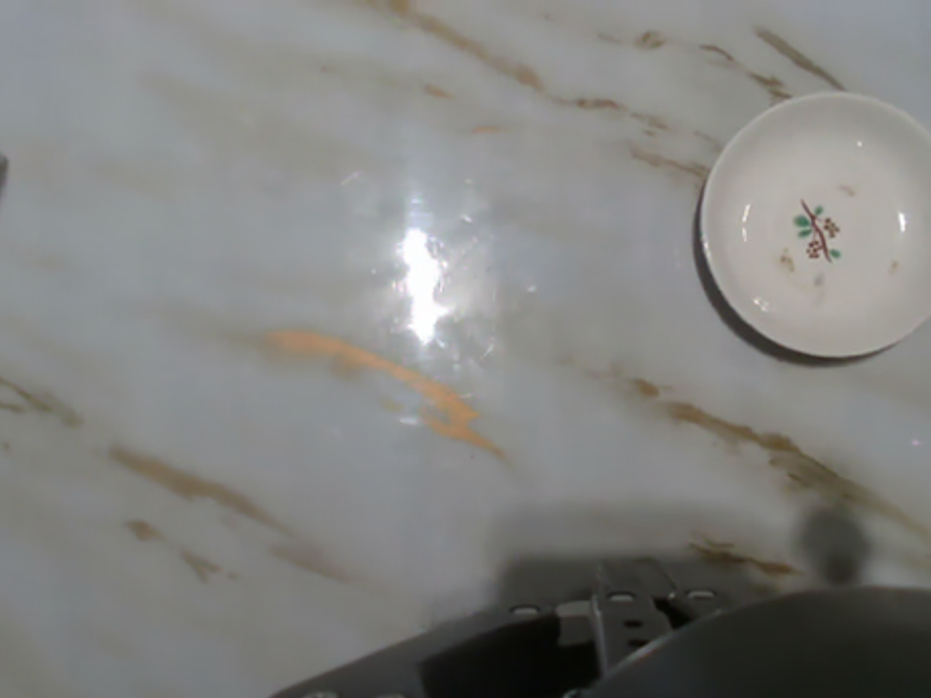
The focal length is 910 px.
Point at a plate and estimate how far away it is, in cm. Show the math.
Pixel: (834, 226)
Opposite edges: (832, 94), (832, 356)
Apparent size = 356 - 94 = 262 px
Physical size ~ 10.2 cm
Depth = focal length * physical size / apparent size = 910 * 10.2 / 262 = 35.4 cm
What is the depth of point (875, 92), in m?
0.377
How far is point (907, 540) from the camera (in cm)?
36.7
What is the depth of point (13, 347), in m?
0.369
